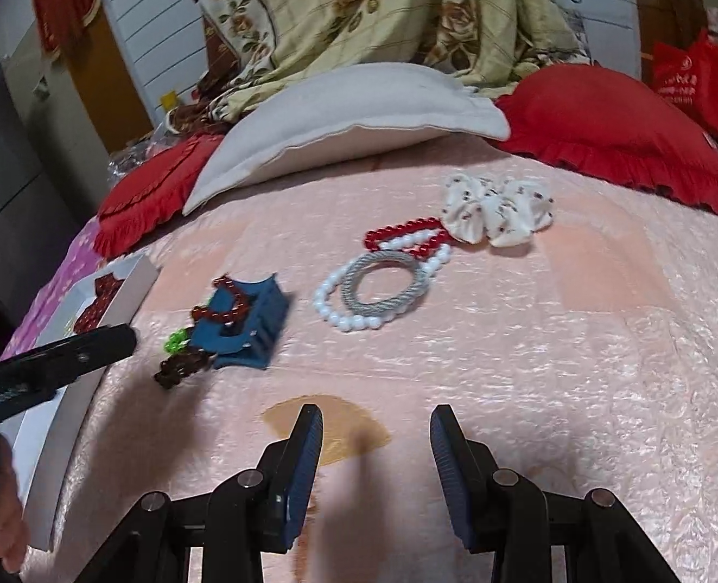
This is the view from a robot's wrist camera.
- Checking: how far is the surface at column 489, row 481 from my camera right now, in inches?
- Approximately 2.9 in.
- Is it the surface at column 161, row 81 or the surface at column 279, row 174 that's closer to the camera?
- I'd say the surface at column 279, row 174.
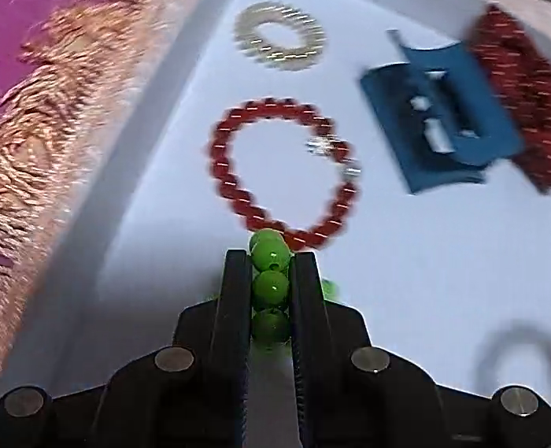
- Checking: how far is the surface at column 433, row 402 from my camera right now, in inches?
- Approximately 2.9 in.
- Is it the surface at column 189, row 213 or the surface at column 286, row 72 that's closer to the camera?
- I'd say the surface at column 189, row 213.
